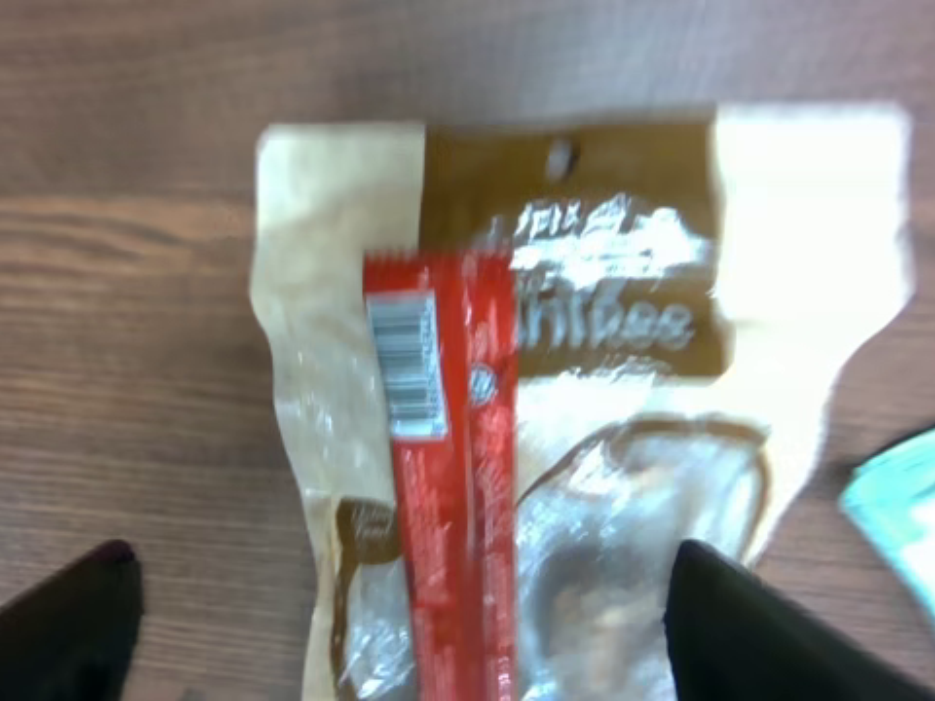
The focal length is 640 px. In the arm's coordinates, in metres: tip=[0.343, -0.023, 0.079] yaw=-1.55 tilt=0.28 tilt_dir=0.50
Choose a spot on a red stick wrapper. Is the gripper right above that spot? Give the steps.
Red stick wrapper: pixel (462, 509)
Going straight down, the gripper lands at: (421, 454)
Gap right in the picture ≈ 0.010 m
Gap up in the picture ≈ -0.012 m
Picture right, in the arm's axes = (cos(yaw), sin(yaw)) = (cos(-1.55), sin(-1.55)) = (0.021, -1.000)
Picture up, in the arm's axes = (-sin(yaw), cos(yaw)) = (1.000, 0.021)
Move = gap right × picture right + gap up × picture up = 0.010 × (0.021, -1.000) + (-0.012) × (1.000, 0.021) = (-0.012, -0.010) m
Goal = tip + move = (0.343, -0.023) + (-0.012, -0.010) = (0.331, -0.033) m
Length of the move = √((-0.012)² + (-0.010)²) = 0.016 m
Lined up (within 0.02 m)? 0.016 < 0.02, so yes
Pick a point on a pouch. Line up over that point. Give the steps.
Pouch: pixel (784, 234)
Going straight down, the gripper lands at: (421, 454)
Gap right in the picture ≈ 0.081 m
Gap up in the picture ≈ 0.050 m
Picture right, in the arm's axes = (cos(yaw), sin(yaw)) = (cos(-1.55), sin(-1.55)) = (0.021, -1.000)
Picture up, in the arm's axes = (-sin(yaw), cos(yaw)) = (1.000, 0.021)
Move = gap right × picture right + gap up × picture up = 0.081 × (0.021, -1.000) + 0.050 × (1.000, 0.021) = (0.052, -0.080) m
Goal = tip + move = (0.343, -0.023) + (0.052, -0.080) = (0.395, -0.103) m
Length of the move = √(0.052² + (-0.080)²) = 0.095 m
Lined up to begin with (within 0.02 m)? 0.095 ≥ 0.02, so no
